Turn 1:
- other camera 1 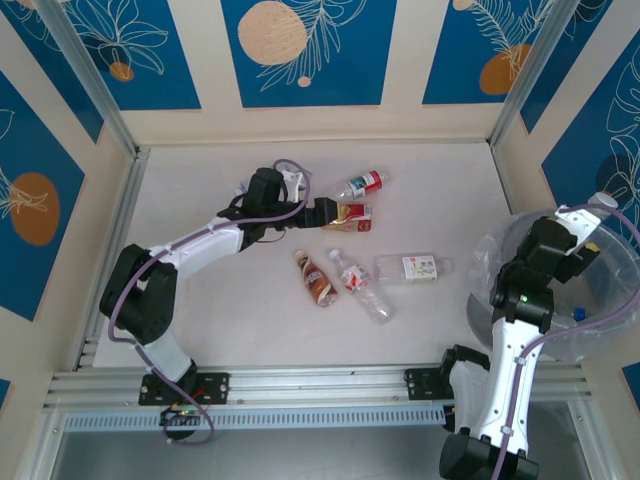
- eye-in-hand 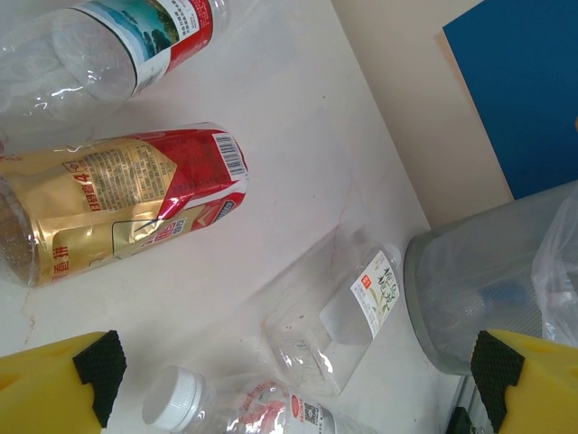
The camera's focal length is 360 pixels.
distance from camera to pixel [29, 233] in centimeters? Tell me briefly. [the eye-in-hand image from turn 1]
15 cm from the camera.

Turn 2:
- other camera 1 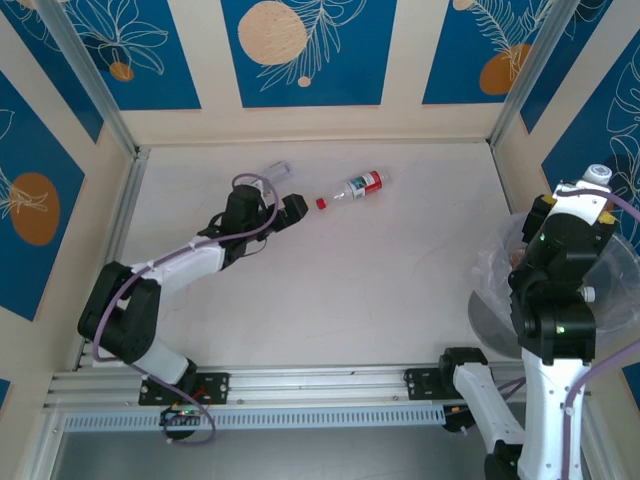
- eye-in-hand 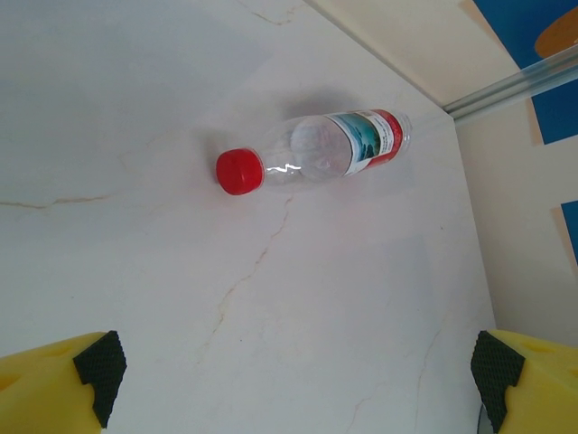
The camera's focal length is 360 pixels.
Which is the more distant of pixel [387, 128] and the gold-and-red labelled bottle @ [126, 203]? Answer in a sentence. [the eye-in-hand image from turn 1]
That's pixel [387, 128].

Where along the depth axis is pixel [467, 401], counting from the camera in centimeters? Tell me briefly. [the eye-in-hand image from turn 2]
Maybe 46 cm.

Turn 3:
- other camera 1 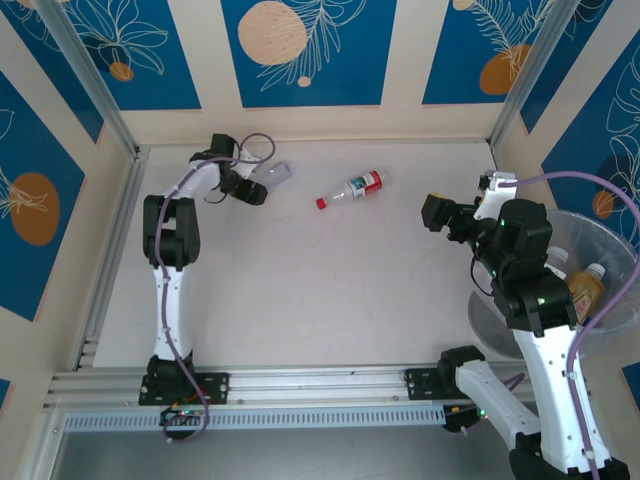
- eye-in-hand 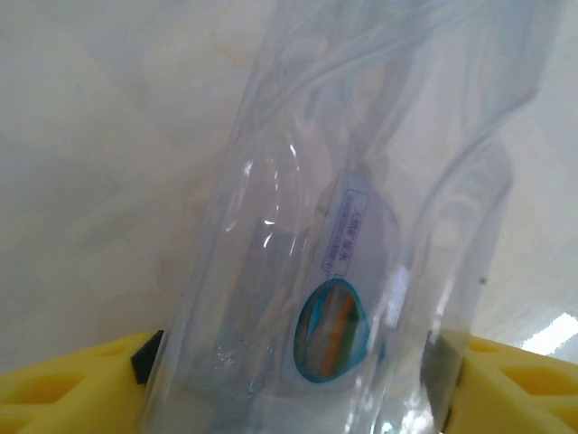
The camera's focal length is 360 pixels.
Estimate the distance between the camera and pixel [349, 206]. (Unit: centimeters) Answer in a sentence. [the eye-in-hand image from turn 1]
I'd say 45 cm.

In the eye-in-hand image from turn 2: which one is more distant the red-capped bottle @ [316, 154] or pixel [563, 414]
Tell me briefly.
The red-capped bottle @ [316, 154], I'd say.

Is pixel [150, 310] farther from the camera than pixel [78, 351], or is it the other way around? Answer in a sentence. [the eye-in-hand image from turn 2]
I think pixel [150, 310].

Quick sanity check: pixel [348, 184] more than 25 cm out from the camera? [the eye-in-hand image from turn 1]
Yes

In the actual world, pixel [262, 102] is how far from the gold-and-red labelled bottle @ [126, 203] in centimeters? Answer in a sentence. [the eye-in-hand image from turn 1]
It comes to 24 cm.

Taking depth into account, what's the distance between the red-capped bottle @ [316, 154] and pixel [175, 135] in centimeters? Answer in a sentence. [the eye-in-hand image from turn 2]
The distance is about 10 cm.

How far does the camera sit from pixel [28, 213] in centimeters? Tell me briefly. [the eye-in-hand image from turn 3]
Looks like 9 cm.

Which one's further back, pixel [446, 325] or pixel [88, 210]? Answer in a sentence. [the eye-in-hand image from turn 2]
Pixel [446, 325] is deeper.

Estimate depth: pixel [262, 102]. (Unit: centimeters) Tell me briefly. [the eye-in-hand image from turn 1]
Depth: 38 cm.

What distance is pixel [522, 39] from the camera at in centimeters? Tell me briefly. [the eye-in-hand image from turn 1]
Estimated at 50 cm.

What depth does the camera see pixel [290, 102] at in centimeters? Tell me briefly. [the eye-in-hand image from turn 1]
Close to 42 cm.

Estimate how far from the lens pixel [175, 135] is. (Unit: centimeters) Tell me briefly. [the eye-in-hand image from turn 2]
Depth: 25 cm.

